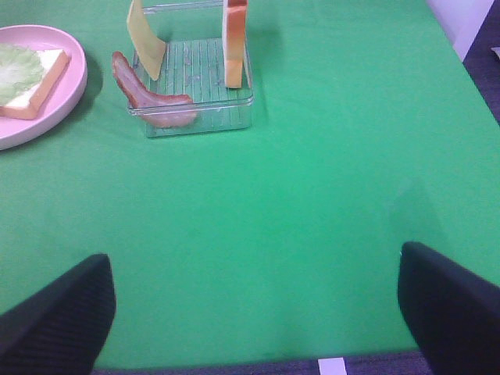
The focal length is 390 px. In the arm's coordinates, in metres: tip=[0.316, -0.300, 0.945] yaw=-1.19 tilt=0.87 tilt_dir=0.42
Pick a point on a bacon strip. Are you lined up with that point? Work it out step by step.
Bacon strip: pixel (139, 97)
Where the gripper would land if lowered vertically: (254, 344)
Error right in the image ≈ -0.120 m
Error up in the image ≈ 0.242 m
Image right, in the arm's axes = (cos(yaw), sin(yaw)) = (cos(-1.19), sin(-1.19)) = (0.372, -0.928)
Image up, in the arm's axes = (-sin(yaw), cos(yaw)) = (0.928, 0.372)
Move = error right · image right + error up · image up = -0.120 · (0.372, -0.928) + 0.242 · (0.928, 0.372) = (0.180, 0.201) m
Target = tip + move = (0.316, -0.300) + (0.180, 0.201) = (0.496, -0.099) m
Distance to move = √(0.180² + 0.201²) = 0.270 m
Lined up (within 0.02 m)? 0.270 ≥ 0.02, so no
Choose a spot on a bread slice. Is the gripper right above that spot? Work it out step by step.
Bread slice: pixel (23, 107)
Where the gripper would land if lowered vertically: (254, 344)
Error right in the image ≈ -0.254 m
Error up in the image ≈ 0.246 m
Image right, in the arm's axes = (cos(yaw), sin(yaw)) = (cos(-1.19), sin(-1.19)) = (0.372, -0.928)
Image up, in the arm's axes = (-sin(yaw), cos(yaw)) = (0.928, 0.372)
Move = error right · image right + error up · image up = -0.254 · (0.372, -0.928) + 0.246 · (0.928, 0.372) = (0.134, 0.327) m
Target = tip + move = (0.316, -0.300) + (0.134, 0.327) = (0.450, 0.027) m
Distance to move = √(0.134² + 0.327²) = 0.353 m
Lined up (within 0.02 m)? 0.353 ≥ 0.02, so no
